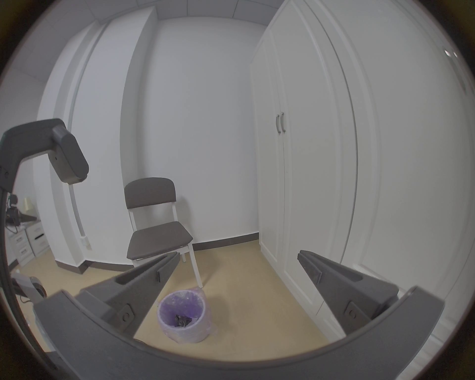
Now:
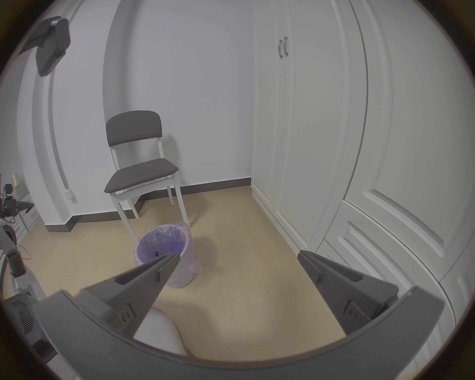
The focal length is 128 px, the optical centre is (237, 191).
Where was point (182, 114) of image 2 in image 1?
[193, 179]
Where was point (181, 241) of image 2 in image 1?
[198, 306]
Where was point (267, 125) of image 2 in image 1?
[270, 193]
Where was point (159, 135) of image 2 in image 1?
[174, 200]
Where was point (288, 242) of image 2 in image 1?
[296, 298]
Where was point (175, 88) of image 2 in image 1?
[186, 155]
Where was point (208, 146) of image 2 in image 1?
[217, 207]
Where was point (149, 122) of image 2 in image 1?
[164, 188]
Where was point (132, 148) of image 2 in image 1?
[147, 207]
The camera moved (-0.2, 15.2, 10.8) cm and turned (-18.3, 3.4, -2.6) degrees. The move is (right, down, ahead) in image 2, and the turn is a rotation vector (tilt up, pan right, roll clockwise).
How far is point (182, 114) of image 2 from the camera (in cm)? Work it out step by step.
Same point in image 1: (193, 179)
Lens distortion: too large to triangulate
Depth by eye ≈ 89.8 cm
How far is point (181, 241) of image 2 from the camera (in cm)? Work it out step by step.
Same point in image 1: (198, 306)
Lens distortion: too large to triangulate
Depth by eye ≈ 51.0 cm
